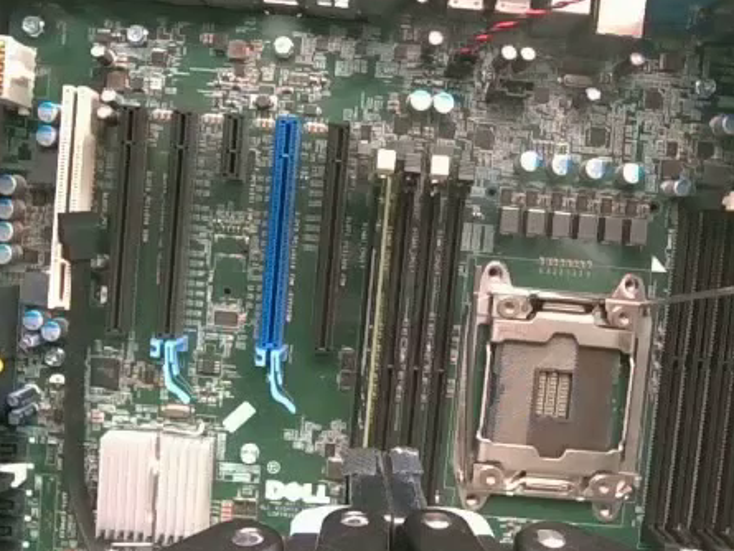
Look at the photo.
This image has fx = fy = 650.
depth at the silver heatsink at x=155, y=482 = 25.9 cm
distance the bare processor socket at x=558, y=378 to the motherboard at x=228, y=230 = 14.7 cm
depth to pixel x=531, y=51 = 24.9 cm
sensor-to-motherboard at x=228, y=230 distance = 26.0 cm
